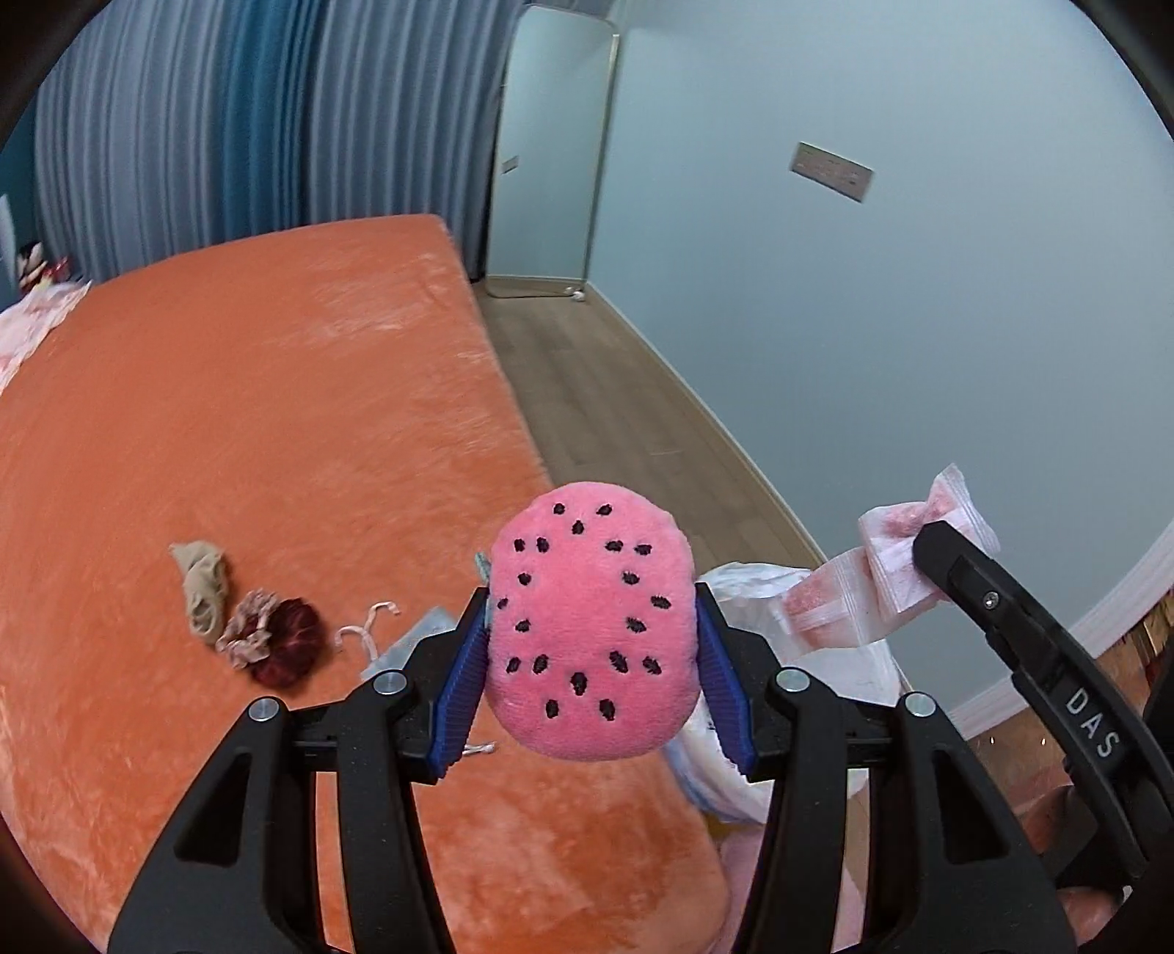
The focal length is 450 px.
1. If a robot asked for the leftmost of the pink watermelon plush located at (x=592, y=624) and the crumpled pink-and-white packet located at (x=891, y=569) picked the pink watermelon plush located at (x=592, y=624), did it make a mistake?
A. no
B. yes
A.
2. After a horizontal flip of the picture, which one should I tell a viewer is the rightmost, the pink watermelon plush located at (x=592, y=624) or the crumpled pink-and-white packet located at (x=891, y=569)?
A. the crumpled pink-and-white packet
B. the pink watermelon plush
B.
